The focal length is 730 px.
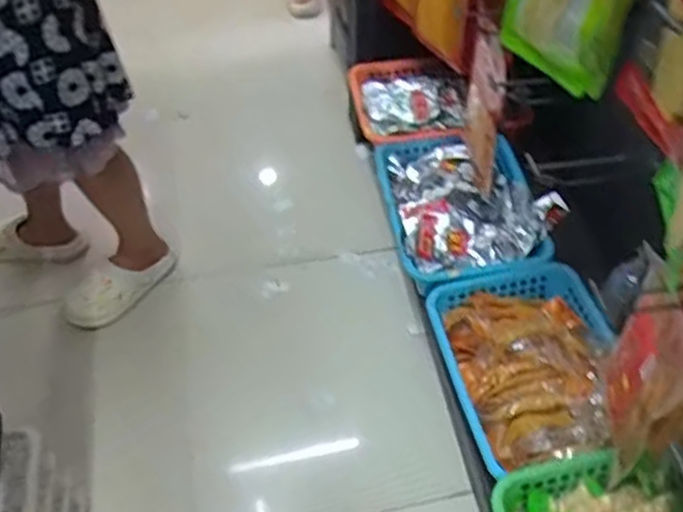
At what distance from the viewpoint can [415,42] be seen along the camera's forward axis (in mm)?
1583

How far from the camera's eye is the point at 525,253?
4.326 feet

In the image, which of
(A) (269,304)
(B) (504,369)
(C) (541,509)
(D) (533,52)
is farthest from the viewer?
(A) (269,304)

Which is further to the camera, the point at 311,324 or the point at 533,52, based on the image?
the point at 311,324

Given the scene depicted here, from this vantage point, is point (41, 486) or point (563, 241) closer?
point (41, 486)

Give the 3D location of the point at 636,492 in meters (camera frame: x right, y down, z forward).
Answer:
(0.420, 0.337, 1.017)

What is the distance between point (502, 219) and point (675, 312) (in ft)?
2.021

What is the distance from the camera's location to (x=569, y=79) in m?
0.891

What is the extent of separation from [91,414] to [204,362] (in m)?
0.295

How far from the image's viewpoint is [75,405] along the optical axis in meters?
1.695

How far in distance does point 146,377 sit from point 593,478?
1035 mm

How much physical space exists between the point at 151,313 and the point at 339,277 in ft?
1.330

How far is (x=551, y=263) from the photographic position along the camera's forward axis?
129.2 cm

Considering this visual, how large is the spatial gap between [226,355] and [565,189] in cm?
83.3

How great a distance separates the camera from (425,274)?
1.293 metres

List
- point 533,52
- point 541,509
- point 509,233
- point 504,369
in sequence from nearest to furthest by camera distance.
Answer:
point 533,52 → point 541,509 → point 504,369 → point 509,233

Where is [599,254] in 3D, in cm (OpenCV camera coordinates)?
(49.2, -0.3, 136.9)

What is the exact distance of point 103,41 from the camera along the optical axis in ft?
3.806

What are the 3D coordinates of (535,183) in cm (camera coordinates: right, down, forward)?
(36.5, -13.7, 135.5)

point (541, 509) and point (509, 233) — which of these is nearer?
point (541, 509)

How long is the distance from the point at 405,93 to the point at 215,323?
645 mm

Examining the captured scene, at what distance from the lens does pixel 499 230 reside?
4.412 ft

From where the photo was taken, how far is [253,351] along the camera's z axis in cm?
166.2
